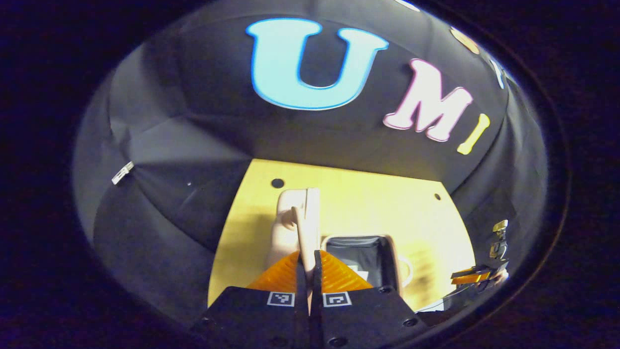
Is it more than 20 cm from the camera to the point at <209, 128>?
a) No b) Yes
b) Yes
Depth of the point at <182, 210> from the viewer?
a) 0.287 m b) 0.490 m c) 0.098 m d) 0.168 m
b) 0.490 m
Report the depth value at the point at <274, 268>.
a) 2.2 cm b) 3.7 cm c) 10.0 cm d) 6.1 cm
c) 10.0 cm
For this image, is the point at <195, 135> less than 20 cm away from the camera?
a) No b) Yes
a) No
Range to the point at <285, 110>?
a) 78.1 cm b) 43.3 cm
b) 43.3 cm
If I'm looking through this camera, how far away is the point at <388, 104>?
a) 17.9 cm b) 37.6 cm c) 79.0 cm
b) 37.6 cm
